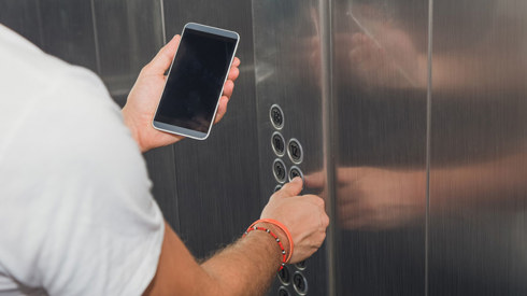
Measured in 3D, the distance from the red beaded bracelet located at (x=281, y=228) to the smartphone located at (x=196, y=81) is 0.23 m.
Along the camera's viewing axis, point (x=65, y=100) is 0.91 m out.
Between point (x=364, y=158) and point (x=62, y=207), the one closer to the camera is point (x=62, y=207).
